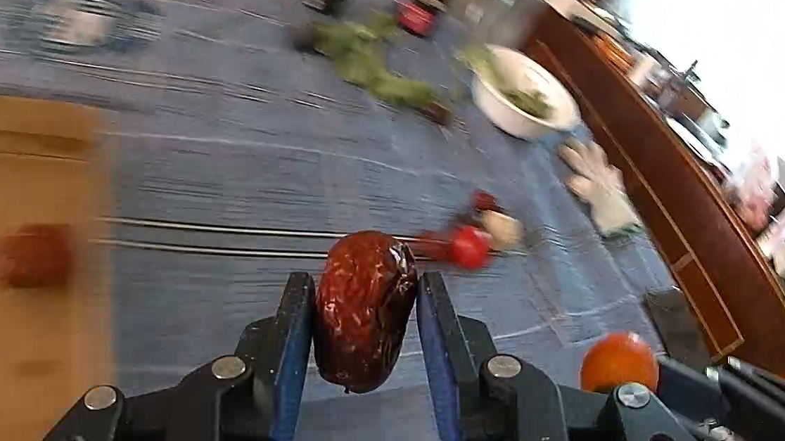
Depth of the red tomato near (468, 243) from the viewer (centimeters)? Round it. 30cm.
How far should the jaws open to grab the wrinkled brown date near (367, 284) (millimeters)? 25mm.
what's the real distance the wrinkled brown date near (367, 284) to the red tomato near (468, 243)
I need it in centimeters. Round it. 20cm.
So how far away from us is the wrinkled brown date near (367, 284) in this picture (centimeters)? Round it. 11cm.
